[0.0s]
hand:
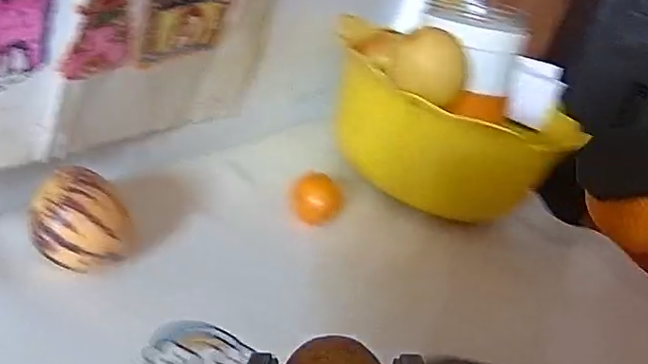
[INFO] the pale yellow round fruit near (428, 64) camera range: 17.9 inches
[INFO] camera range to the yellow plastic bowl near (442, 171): 19.6 inches
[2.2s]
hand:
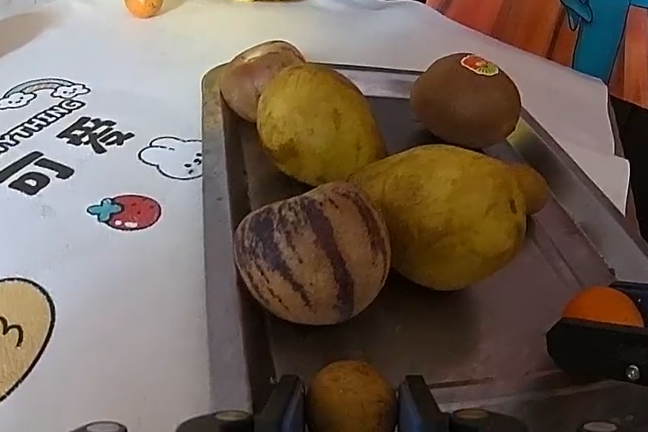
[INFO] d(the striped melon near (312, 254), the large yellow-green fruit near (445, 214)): 2.1 inches
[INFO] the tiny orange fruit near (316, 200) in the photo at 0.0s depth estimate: 18.2 inches
